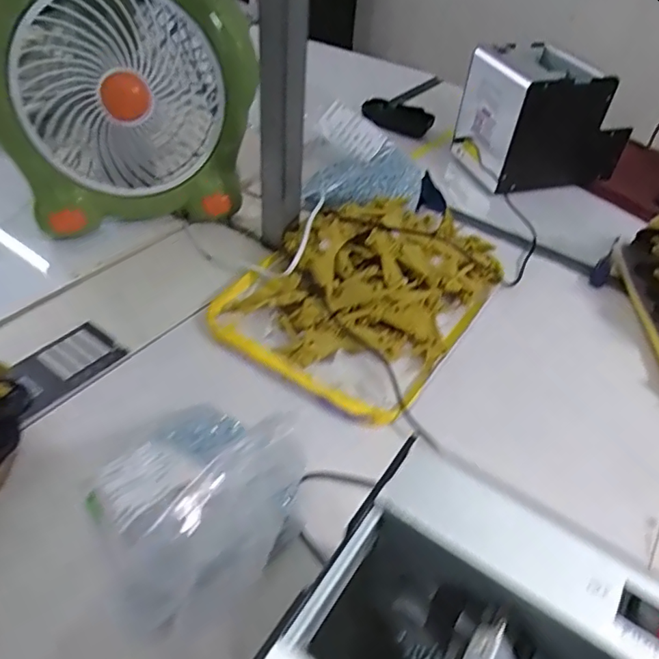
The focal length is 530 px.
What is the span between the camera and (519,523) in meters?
0.211

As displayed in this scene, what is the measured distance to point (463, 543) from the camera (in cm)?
20.4

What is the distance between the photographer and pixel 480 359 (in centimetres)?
47.3

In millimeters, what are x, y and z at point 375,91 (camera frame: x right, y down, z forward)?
(76, -393, 870)

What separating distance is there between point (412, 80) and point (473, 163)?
0.332 metres

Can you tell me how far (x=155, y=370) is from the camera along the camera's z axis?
0.431 metres

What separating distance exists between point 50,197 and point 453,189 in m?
0.526

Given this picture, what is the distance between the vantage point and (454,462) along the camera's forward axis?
0.750 ft

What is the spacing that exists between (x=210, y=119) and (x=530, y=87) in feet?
1.153

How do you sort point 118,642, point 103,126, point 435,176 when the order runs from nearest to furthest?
point 118,642 → point 103,126 → point 435,176

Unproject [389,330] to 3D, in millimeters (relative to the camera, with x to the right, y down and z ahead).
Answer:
(53, 1, 465)

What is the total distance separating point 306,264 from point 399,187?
0.164 m

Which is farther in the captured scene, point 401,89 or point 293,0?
point 401,89

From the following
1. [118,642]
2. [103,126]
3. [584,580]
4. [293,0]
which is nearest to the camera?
[584,580]

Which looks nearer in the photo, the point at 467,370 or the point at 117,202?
the point at 467,370

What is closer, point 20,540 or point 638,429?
point 20,540

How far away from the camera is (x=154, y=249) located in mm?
548

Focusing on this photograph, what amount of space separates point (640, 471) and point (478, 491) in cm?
25.4

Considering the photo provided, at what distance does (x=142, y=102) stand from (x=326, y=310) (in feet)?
0.880

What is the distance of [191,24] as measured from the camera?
0.538 metres

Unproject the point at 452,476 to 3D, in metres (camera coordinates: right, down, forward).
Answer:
(0.052, 0.062, 0.224)

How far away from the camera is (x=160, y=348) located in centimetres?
45.0

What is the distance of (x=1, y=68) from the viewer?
0.490 metres
